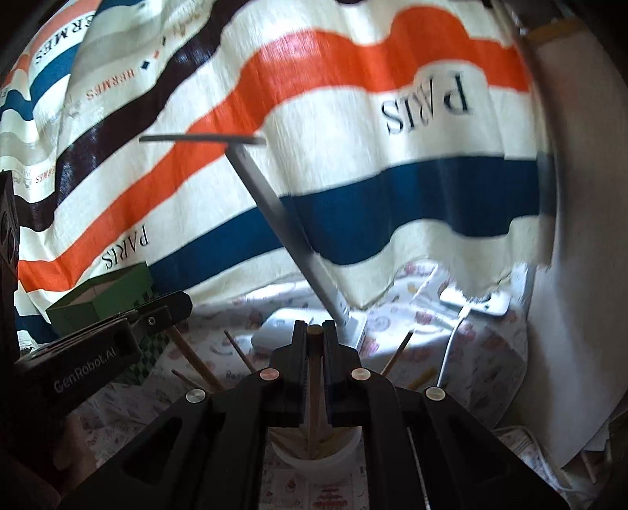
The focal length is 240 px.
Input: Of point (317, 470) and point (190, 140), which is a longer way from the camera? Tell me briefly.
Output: It's point (190, 140).
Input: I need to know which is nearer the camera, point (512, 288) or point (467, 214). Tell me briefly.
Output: Point (467, 214).
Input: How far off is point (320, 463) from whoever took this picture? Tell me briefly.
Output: 17.0 centimeters.
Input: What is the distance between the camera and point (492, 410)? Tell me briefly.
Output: Roughly 27.4 centimeters.
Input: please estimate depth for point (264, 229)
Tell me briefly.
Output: Depth: 29.9 centimeters.
